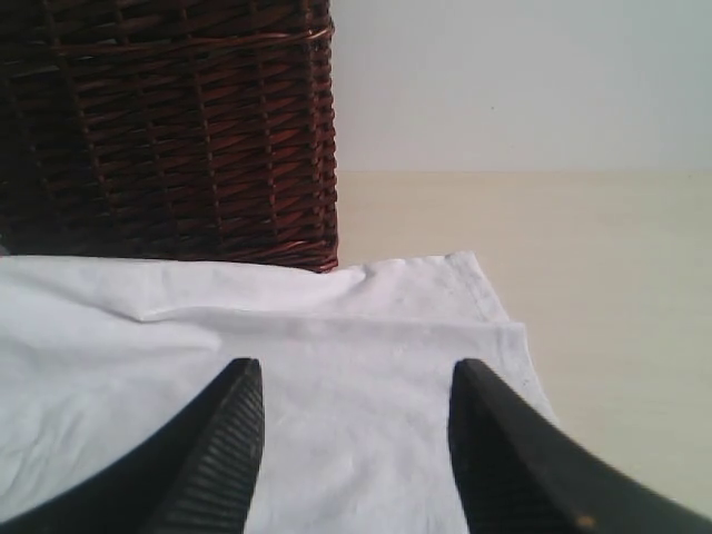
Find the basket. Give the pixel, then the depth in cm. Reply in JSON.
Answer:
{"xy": [167, 124], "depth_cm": 39.6}

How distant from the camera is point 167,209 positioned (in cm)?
43.5

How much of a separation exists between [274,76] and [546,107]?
35.5 centimetres

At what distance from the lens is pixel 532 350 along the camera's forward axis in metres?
0.40

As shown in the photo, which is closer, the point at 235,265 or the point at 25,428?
the point at 25,428

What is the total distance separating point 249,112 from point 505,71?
324 millimetres

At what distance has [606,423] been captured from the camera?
341 millimetres

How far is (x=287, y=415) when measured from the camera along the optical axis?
1.144 ft

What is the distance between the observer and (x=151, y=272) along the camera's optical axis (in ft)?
1.36

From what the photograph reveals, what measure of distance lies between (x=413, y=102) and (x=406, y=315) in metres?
0.29

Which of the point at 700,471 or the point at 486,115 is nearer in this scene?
the point at 700,471

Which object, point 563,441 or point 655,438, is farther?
point 655,438

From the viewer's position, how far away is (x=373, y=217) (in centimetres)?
57.3

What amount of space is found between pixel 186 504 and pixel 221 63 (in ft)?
1.16

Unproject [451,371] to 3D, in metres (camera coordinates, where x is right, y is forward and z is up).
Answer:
(0.067, 0.380, -0.087)

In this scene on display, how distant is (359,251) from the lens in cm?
51.6

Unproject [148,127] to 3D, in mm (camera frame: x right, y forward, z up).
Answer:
(-148, 396, 85)

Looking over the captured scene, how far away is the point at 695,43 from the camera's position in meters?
0.57
